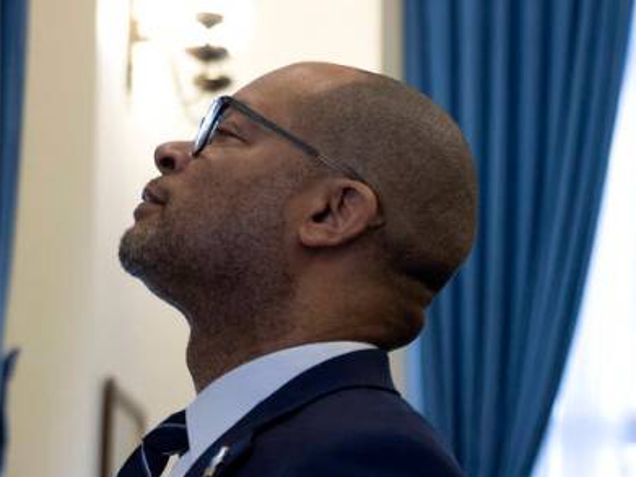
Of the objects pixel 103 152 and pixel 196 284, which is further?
pixel 103 152

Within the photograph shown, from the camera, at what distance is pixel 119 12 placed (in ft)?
18.8

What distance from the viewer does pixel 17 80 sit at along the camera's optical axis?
4384 millimetres

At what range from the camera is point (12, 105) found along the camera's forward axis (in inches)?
171

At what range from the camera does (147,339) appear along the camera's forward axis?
20.1 ft

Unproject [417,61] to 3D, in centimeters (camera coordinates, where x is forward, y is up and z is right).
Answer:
(692, 69, 39)

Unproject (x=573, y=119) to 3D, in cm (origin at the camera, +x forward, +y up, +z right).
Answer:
(687, 46, 98)

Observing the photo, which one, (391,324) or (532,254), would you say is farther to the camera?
(532,254)

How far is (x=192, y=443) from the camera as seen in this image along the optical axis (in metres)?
1.87

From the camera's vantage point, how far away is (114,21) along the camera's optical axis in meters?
5.63

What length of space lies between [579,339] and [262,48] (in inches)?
65.7

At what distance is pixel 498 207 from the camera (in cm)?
683

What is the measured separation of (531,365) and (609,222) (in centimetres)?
76

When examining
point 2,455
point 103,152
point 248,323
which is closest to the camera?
point 248,323

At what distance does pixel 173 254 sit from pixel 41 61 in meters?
3.35

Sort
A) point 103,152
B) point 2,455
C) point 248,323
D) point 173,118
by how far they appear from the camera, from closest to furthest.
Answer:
point 248,323
point 2,455
point 103,152
point 173,118

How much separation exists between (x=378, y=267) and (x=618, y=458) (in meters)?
4.98

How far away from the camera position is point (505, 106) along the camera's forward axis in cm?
688

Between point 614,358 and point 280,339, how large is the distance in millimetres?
5092

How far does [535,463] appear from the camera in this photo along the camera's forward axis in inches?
258

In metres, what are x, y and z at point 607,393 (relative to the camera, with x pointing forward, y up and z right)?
(6.83, -0.59, 1.11)

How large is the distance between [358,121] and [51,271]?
322 centimetres

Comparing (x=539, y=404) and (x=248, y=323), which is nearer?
(x=248, y=323)
